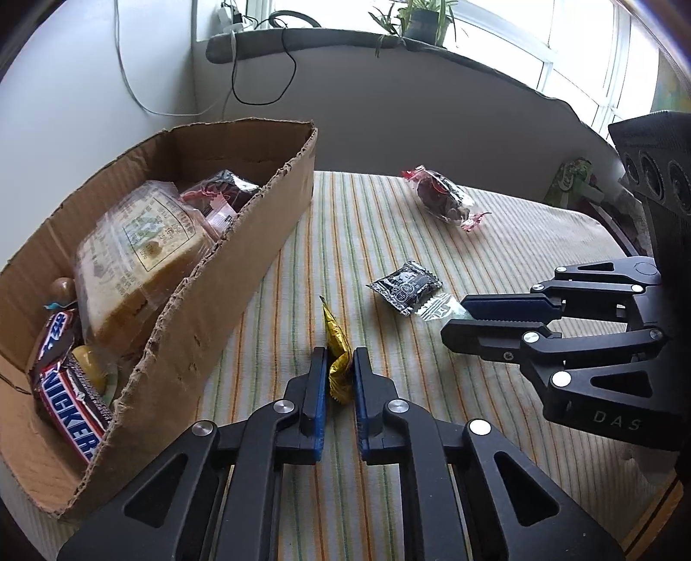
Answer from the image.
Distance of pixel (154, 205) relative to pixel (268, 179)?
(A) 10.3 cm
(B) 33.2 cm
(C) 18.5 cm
A
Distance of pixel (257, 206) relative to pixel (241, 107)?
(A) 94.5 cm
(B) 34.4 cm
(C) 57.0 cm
C
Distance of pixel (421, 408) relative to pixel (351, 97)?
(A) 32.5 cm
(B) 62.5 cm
B
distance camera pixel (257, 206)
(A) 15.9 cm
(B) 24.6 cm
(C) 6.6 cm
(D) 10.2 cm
D
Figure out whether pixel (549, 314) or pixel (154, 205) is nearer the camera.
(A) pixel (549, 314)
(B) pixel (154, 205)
A
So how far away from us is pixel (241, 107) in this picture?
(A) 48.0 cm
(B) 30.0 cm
A
